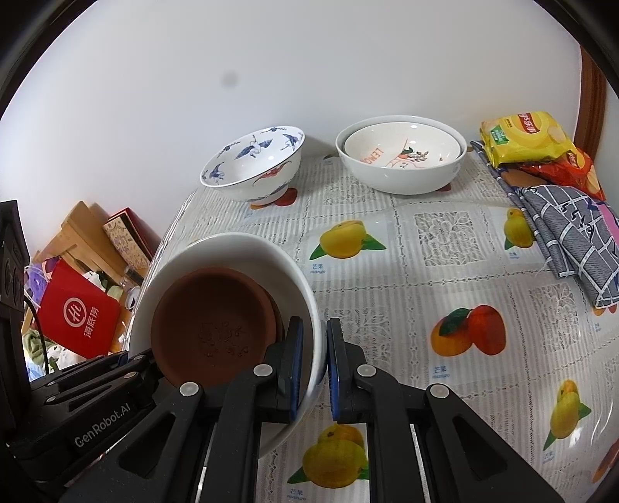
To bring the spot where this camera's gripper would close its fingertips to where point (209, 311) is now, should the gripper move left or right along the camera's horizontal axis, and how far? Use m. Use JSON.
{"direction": "left", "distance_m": 0.063}

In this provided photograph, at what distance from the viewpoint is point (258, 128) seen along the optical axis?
40.1cm

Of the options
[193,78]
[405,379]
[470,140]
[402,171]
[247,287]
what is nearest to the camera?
[247,287]

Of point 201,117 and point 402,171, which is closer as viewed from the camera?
point 402,171

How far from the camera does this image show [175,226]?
1.393 feet

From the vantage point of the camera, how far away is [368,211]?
0.315m

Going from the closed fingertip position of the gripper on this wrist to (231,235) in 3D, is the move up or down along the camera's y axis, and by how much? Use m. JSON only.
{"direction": "up", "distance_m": 0.053}

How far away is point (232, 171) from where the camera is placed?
15.92 inches

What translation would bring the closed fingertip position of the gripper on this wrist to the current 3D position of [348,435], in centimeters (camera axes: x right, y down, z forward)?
(2.8, 11.2, 3.7)

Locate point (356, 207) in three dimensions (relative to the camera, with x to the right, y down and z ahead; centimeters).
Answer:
(5.8, -7.9, 32.5)

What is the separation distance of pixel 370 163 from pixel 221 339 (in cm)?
34.6

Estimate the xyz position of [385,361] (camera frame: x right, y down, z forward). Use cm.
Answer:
(6.4, 8.9, 19.9)

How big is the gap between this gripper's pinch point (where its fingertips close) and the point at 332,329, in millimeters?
31

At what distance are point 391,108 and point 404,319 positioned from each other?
36.4cm

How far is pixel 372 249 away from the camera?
0.274 m

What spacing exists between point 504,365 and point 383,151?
0.367m

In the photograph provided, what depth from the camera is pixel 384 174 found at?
26.4 cm

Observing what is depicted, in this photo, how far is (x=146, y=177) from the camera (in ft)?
1.587

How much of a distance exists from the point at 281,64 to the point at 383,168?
0.271 metres

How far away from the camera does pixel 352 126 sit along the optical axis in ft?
1.161

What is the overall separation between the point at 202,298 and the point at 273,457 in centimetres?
16.4

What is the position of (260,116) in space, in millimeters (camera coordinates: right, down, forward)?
(-103, -280, 382)

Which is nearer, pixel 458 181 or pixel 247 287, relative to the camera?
pixel 247 287

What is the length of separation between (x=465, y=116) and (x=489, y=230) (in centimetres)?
26.3

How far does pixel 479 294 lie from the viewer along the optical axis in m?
0.208

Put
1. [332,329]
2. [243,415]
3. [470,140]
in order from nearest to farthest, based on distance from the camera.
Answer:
[243,415]
[332,329]
[470,140]

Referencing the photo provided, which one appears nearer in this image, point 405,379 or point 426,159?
point 405,379
